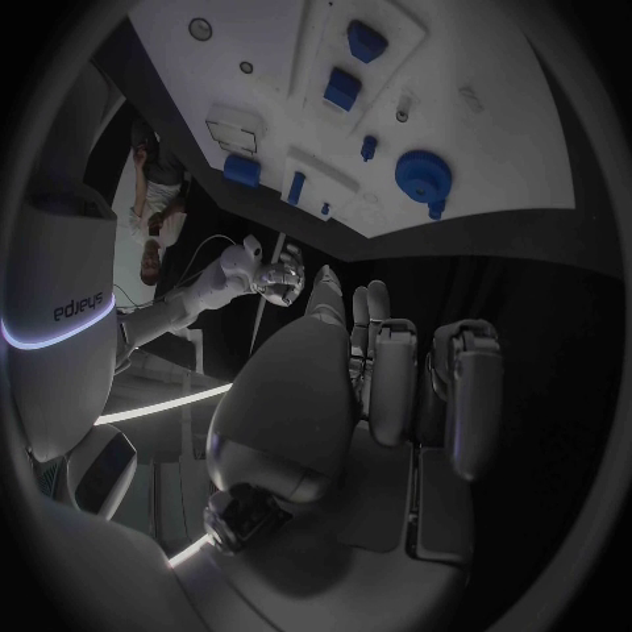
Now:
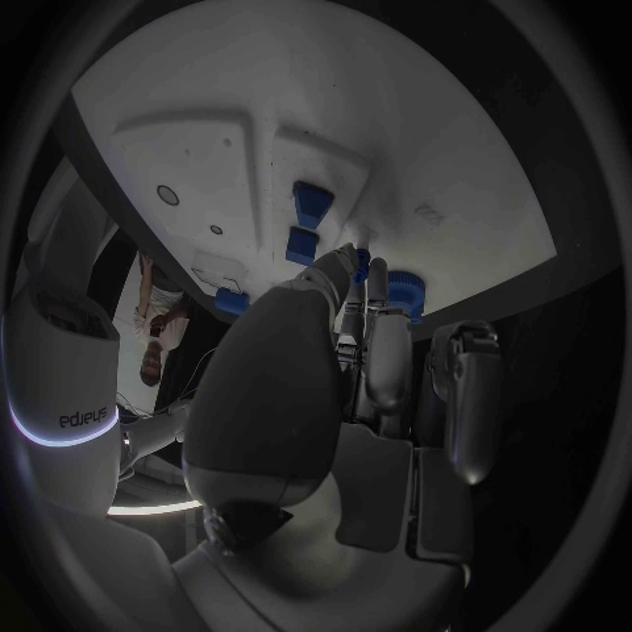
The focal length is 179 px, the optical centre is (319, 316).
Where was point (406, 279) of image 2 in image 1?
[436, 162]
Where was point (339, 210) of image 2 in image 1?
[388, 60]
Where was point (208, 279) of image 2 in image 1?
[221, 137]
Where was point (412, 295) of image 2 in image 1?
[439, 184]
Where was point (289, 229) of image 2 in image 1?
[331, 70]
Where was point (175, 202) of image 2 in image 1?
[207, 36]
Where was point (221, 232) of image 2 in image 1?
[252, 70]
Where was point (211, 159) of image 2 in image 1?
out of view
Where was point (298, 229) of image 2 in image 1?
[341, 72]
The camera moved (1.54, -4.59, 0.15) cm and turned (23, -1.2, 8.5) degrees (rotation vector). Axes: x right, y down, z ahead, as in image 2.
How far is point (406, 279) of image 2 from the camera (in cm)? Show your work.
In image 1: (436, 162)
Lens distortion: too large to triangulate
Depth by eye ≈ 15.4 cm
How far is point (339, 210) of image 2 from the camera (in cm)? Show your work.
In image 1: (388, 60)
Lens distortion: too large to triangulate
Depth by eye ≈ 10.4 cm
